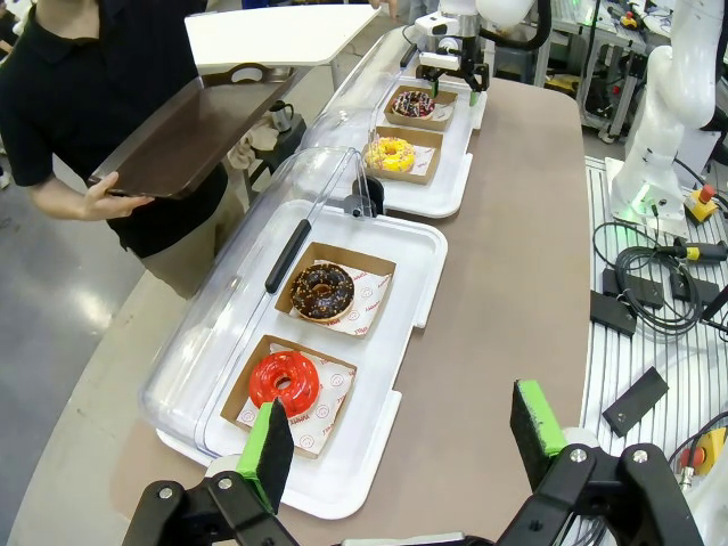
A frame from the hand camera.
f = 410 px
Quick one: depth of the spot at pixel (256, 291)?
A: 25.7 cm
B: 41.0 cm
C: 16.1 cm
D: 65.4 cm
B

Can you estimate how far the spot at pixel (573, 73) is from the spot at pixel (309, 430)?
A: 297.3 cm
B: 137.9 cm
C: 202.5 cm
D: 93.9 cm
A

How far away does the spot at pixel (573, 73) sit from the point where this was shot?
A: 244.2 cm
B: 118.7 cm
A

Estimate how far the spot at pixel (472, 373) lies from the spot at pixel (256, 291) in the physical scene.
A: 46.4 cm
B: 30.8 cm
B

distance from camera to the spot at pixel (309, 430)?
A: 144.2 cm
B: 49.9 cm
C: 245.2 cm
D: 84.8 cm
B

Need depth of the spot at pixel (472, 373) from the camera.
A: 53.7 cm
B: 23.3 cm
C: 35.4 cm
A

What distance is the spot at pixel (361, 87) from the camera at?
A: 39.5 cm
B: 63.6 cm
B

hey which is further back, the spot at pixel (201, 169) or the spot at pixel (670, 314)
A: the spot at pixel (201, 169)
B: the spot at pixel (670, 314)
B

